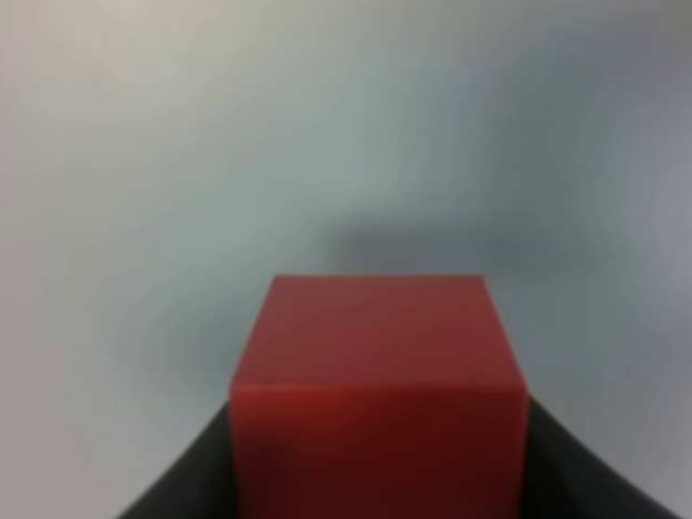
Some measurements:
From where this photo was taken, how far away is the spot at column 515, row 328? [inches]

7.1 inches.

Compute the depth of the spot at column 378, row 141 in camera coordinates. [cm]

16.0 centimetres.

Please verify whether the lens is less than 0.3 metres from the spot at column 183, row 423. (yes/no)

Yes.

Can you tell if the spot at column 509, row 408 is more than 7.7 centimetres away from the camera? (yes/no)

Yes.

